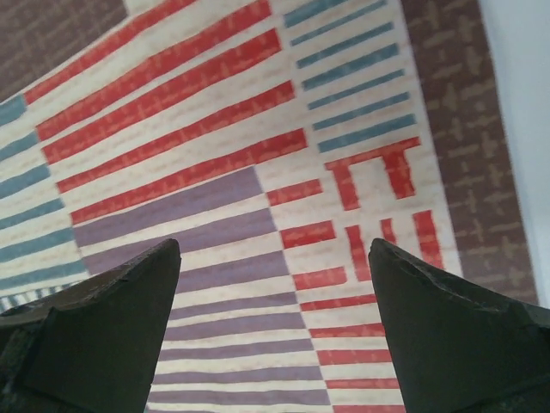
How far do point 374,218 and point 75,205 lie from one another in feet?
0.714

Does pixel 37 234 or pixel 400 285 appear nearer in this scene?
pixel 400 285

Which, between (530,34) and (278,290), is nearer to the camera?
(530,34)

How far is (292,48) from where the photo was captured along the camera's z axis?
6.58 inches

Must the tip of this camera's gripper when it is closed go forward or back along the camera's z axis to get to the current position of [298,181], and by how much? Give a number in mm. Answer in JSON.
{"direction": "forward", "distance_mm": 33}

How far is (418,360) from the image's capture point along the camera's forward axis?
99 millimetres

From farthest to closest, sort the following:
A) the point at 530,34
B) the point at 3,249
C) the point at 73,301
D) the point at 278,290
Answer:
the point at 3,249, the point at 278,290, the point at 530,34, the point at 73,301

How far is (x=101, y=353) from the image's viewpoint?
0.082m

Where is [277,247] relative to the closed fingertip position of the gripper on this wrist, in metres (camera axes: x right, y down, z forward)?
(0.002, 0.007, 0.048)

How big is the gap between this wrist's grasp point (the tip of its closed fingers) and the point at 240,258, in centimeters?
6.5

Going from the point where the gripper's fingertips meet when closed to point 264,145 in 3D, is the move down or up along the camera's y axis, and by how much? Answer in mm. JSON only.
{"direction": "up", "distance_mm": 50}

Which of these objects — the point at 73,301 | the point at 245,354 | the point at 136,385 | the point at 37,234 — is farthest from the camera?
the point at 37,234

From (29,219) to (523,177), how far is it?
13.40 inches

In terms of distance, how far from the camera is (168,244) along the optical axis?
0.134 meters

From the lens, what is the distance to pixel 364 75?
0.158 meters

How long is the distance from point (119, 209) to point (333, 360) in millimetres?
174

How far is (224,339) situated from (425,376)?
163mm

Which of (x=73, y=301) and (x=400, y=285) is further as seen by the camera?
(x=400, y=285)

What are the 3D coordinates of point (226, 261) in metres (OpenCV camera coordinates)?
(-0.032, 0.035, 0.213)

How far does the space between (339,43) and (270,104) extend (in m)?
0.045

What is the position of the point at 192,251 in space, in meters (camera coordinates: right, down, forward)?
(-0.056, 0.030, 0.221)

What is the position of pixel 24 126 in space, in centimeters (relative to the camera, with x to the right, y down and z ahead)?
(-19.1, -6.1, 25.1)

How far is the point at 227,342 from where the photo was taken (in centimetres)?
23.0

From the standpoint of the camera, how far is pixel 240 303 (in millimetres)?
217

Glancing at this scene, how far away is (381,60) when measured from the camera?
0.505 feet

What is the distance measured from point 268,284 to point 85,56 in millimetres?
187

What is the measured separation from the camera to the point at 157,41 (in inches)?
7.62
